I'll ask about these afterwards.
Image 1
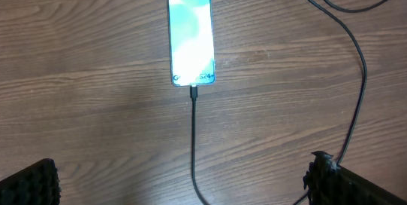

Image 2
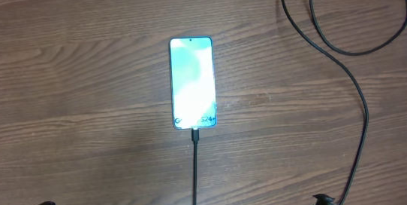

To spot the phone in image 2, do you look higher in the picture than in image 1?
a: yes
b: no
b
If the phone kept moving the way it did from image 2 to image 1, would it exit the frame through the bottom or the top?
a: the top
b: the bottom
a
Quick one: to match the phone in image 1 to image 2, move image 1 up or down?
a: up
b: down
b
